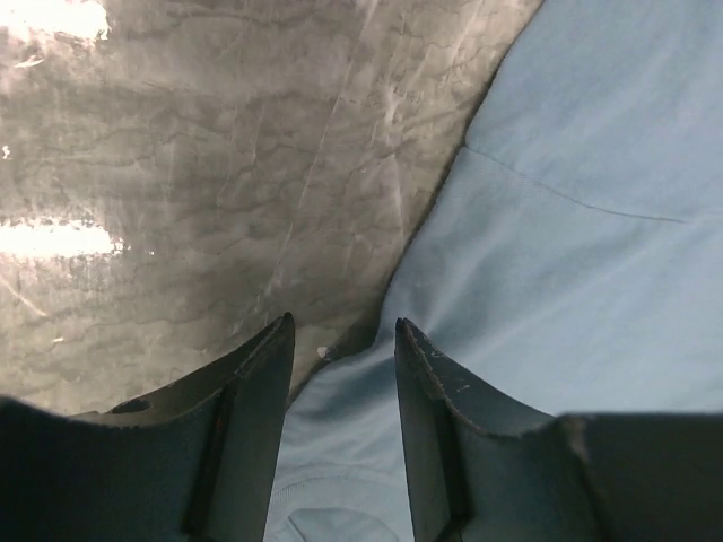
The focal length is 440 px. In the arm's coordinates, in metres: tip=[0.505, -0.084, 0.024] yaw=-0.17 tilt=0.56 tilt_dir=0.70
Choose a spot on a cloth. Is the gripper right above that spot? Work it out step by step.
Cloth: pixel (566, 226)
Where the gripper would land: (333, 313)
Offset right in the image ≈ 0.098 m
Offset up in the image ≈ 0.021 m
Image right, in the arm's axes = (cos(yaw), sin(yaw)) = (cos(-0.17), sin(-0.17)) = (0.986, -0.169)
Image up, in the arm's axes = (-sin(yaw), cos(yaw)) = (0.169, 0.986)
Move = offset right × image right + offset up × image up = 0.098 × (0.986, -0.169) + 0.021 × (0.169, 0.986) = (0.100, 0.004) m
Target = tip + move = (0.505, -0.084) + (0.100, 0.004) = (0.605, -0.080) m
Length of the move = √(0.100² + 0.004²) = 0.100 m
Lined up (within 0.02 m)? 0.100 ≥ 0.02, so no
